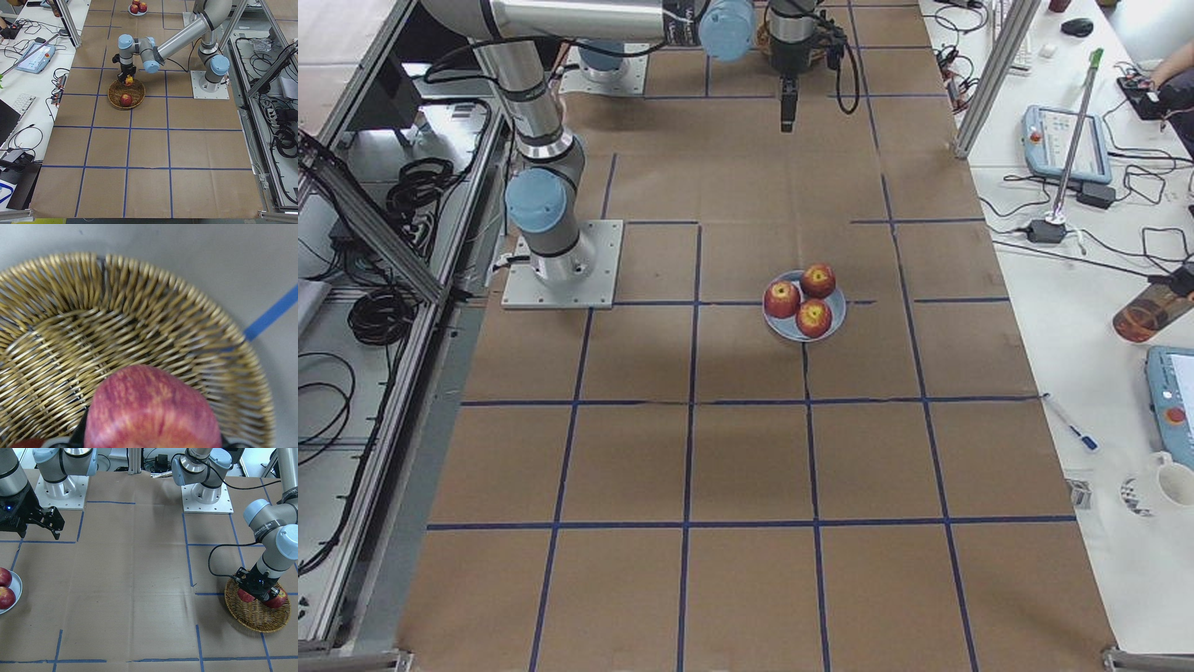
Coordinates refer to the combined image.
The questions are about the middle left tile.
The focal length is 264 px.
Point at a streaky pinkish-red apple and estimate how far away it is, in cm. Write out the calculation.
Location: (152, 416)
Endpoints: (87, 419), (216, 419)
Span in pixels = 216 - 87 = 129 px
Real span ~ 5.6 cm
Distance = focal length * real span / span in pixels = 264 * 5.6 / 129 = 11.5 cm
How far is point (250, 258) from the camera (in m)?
0.185
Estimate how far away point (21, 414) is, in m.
0.213
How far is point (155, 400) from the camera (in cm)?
10.8
